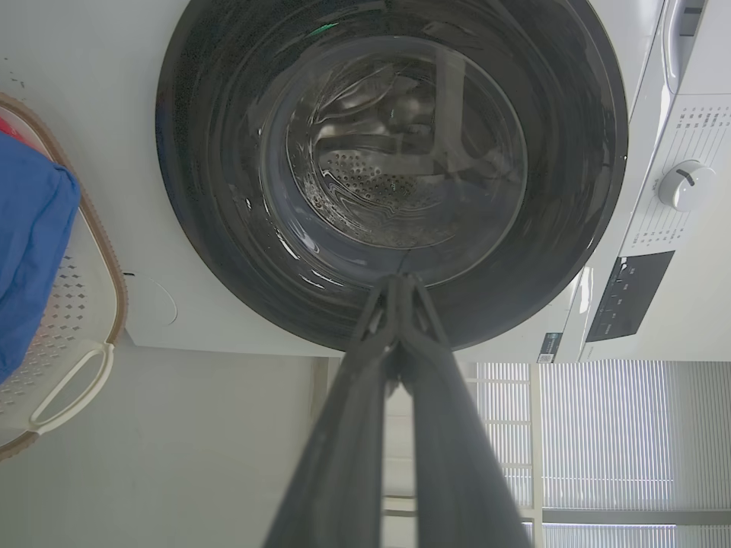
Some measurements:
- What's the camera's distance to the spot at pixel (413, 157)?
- 467 mm
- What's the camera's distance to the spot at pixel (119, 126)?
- 451 mm
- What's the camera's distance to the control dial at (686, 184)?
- 393 mm
